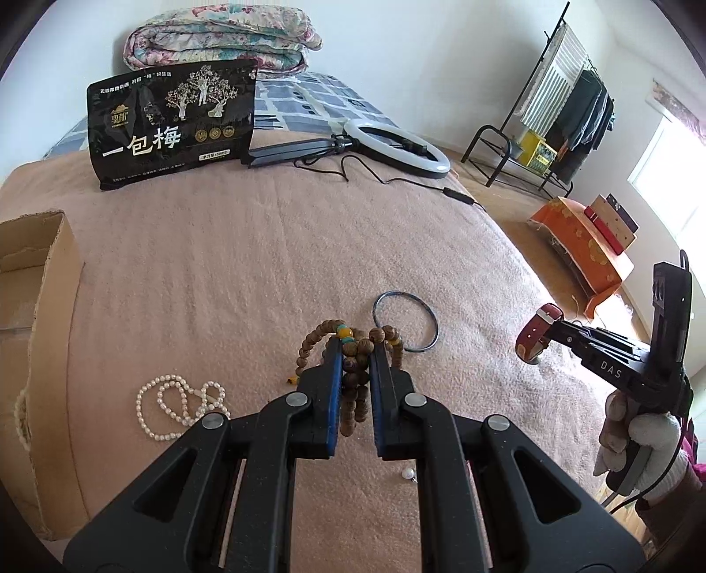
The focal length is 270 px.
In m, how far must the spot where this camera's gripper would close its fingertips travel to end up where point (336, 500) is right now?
0.115

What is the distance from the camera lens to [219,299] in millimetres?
207

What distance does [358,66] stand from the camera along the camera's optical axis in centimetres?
124.0

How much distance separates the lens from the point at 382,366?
9.3 cm

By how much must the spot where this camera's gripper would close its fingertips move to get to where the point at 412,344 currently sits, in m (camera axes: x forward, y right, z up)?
(0.108, 0.053, -0.026)

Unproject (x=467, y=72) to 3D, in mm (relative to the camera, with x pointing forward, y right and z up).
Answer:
(1378, 797, 1443)

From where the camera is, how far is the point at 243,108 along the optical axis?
11.64 inches

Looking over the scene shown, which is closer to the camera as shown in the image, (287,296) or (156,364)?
(156,364)

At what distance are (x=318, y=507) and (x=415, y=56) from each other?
1.943 meters

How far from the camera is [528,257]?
3.879 feet

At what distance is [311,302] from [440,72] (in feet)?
6.227

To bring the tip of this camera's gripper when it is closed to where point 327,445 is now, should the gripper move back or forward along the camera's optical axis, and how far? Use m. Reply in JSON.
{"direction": "back", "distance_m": 0.070}

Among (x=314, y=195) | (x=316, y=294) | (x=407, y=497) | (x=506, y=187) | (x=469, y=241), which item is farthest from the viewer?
(x=506, y=187)

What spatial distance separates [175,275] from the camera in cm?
20.5

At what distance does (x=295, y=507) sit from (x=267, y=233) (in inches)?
9.78

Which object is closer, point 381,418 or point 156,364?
point 381,418

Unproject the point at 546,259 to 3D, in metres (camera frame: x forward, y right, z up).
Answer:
(1.274, 1.101, 0.105)

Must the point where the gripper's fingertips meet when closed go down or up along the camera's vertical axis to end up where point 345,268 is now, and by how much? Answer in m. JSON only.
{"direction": "up", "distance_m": 0.044}

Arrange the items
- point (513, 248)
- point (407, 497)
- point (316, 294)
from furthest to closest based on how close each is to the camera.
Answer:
1. point (513, 248)
2. point (316, 294)
3. point (407, 497)

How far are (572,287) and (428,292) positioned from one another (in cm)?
150.4

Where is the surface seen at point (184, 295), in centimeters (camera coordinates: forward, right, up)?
(19.6, -14.2, -1.5)

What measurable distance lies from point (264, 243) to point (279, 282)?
0.168 ft

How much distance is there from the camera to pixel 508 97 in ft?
5.184

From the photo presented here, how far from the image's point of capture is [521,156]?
1696 millimetres

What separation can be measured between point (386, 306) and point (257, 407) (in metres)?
0.149

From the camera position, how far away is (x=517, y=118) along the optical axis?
1.496 metres
